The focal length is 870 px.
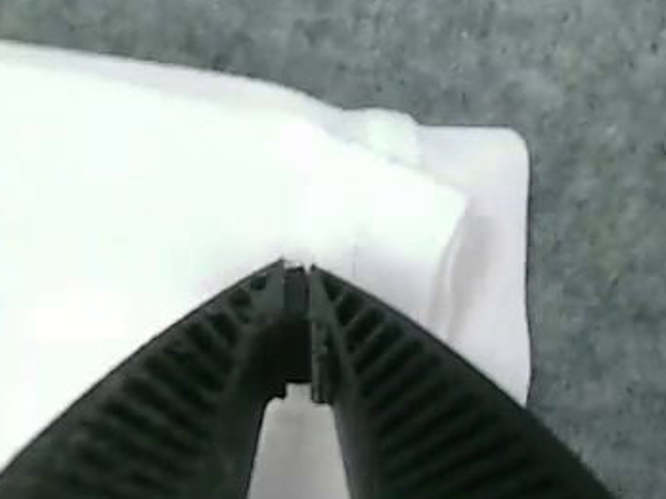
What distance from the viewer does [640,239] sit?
0.141 metres

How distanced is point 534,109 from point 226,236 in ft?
0.169

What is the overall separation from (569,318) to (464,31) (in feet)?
0.165

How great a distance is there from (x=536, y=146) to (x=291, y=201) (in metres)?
0.041

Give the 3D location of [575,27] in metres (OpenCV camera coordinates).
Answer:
(0.037, -0.034, 0.131)

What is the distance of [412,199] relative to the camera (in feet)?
0.412

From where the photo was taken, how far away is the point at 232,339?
0.379ft

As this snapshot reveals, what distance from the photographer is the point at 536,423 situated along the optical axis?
0.322 ft

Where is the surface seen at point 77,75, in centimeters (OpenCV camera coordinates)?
(-3.6, -2.4, 12.1)

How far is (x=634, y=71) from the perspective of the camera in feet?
0.437

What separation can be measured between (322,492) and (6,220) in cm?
6.2

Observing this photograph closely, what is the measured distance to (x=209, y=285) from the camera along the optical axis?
0.424 ft

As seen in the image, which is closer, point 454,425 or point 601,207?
point 454,425

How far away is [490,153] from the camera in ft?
0.438

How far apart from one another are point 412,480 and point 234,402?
24 mm

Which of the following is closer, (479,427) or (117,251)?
(479,427)

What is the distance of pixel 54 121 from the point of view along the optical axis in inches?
4.81

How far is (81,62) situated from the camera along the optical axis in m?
0.123

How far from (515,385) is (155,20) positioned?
80 mm

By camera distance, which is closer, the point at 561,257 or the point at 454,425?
the point at 454,425

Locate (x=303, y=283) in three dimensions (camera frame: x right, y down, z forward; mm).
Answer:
(-4, 5, 126)
